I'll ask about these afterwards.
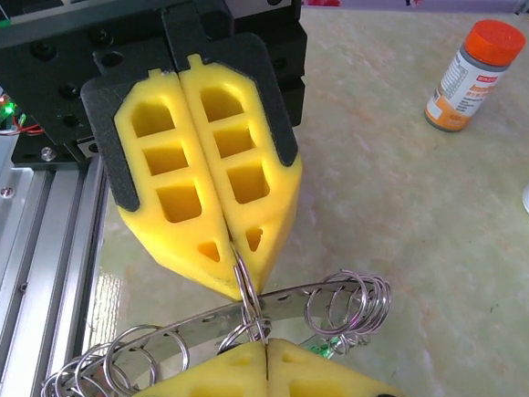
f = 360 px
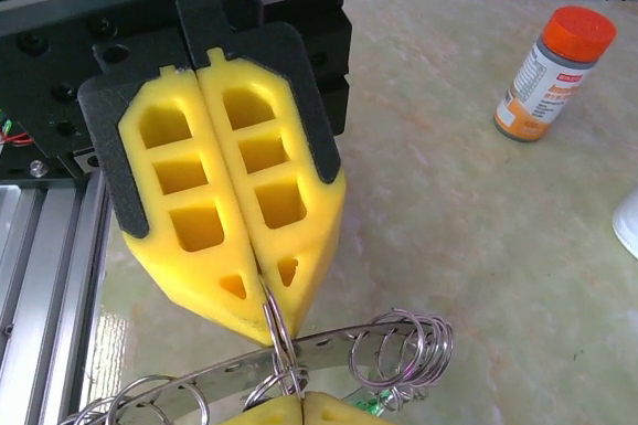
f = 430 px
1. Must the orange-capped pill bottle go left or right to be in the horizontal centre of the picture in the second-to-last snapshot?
Left.
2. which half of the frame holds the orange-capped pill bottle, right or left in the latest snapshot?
Right.
